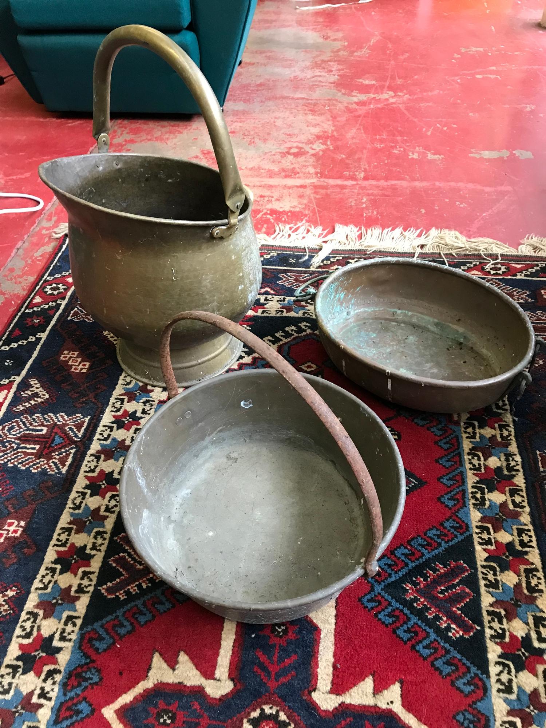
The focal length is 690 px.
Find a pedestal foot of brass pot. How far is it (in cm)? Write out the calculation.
Location: (181, 360)
Opposite edges: (121, 364), (238, 356)
Size in pixels = √((238 - 121)² + (364 - 356)²) = 117 px
Physical size ≈ 19.1 cm
Depth = focal length · physical size / size in pixels = 690 · 19.1 / 117 = 112.6 cm
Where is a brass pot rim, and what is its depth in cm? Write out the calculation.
Location: (237, 602)
Opposite edges: (119, 499), (403, 508)
Size in pixels = √((403 - 119)² + (508 - 499)²) = 284 px
Physical size ≈ 30.1 cm
Depth = focal length · physical size / size in pixels = 690 · 30.1 / 284 = 73.1 cm
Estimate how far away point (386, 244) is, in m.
1.45
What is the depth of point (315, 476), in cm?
96.7
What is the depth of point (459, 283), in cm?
120.0
